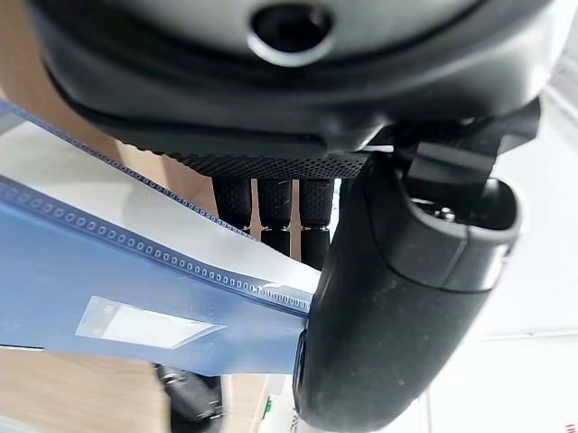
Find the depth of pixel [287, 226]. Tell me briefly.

It's about 15.3 cm away.

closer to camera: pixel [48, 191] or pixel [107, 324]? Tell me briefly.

Looks like pixel [48, 191].

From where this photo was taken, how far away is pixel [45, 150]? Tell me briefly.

Its depth is about 7.2 cm.

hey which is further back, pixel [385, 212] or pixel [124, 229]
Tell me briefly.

Pixel [124, 229] lies farther out.

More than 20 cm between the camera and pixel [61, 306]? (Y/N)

N

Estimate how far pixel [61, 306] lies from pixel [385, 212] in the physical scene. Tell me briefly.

Best guess: 10.8 cm.

